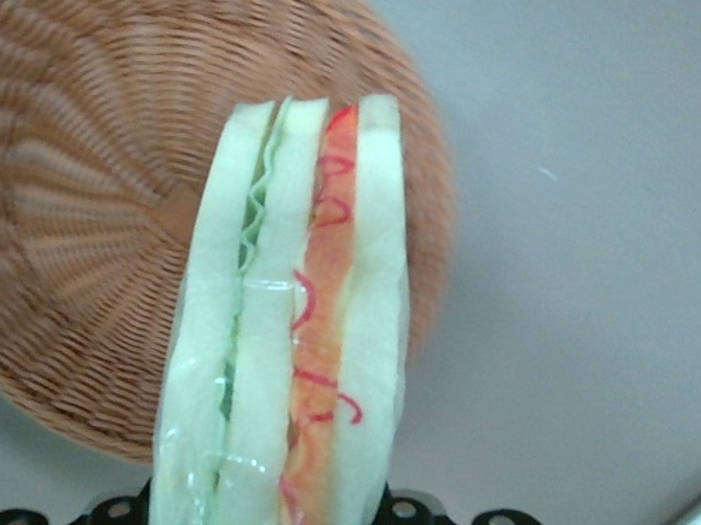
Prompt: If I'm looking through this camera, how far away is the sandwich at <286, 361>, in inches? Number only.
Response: 4.6

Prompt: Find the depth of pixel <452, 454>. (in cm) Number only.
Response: 38.3

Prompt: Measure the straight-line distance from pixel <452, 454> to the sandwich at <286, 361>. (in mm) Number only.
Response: 302

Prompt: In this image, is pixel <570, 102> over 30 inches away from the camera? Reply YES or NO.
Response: NO.

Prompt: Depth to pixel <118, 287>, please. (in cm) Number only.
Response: 33.6

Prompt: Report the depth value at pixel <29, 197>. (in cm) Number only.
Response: 31.9

